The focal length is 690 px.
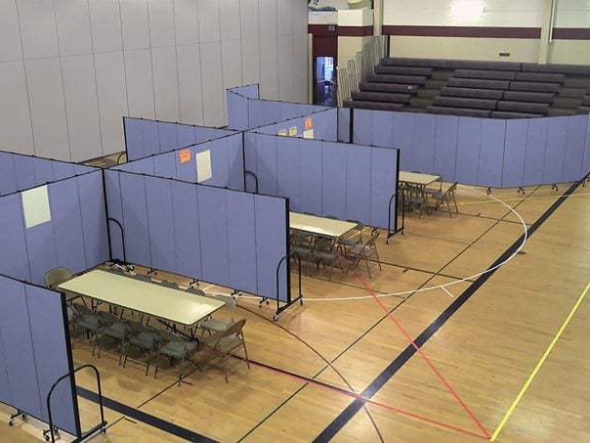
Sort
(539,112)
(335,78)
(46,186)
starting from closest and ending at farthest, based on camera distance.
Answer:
(46,186), (539,112), (335,78)

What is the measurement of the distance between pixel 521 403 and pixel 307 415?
9.26 ft

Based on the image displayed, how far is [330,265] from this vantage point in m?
13.8

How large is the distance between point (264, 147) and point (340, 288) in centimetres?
446

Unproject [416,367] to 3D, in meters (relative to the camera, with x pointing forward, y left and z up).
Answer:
(9.99, -1.76, -2.11)

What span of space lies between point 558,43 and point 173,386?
21.4 meters

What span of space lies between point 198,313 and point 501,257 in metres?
7.18

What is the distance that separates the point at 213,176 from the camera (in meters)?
15.1

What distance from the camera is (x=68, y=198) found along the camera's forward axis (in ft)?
40.2

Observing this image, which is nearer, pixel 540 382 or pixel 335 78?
pixel 540 382

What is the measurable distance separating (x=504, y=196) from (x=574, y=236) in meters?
3.18

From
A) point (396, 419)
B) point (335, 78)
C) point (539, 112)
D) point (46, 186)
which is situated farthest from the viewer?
point (335, 78)

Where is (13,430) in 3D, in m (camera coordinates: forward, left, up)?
(8.54, 3.51, -2.60)

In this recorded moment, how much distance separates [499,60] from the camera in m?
26.7

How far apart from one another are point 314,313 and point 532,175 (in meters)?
9.25

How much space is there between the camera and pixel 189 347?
959cm

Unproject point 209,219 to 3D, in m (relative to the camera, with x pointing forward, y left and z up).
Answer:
(11.95, 1.48, 0.03)

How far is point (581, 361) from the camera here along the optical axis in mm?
10128

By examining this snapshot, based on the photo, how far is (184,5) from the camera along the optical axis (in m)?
23.4

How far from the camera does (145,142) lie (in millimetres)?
17541

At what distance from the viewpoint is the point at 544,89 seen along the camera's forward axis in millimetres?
24260

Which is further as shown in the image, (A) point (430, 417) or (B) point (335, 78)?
(B) point (335, 78)

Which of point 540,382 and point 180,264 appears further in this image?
point 180,264
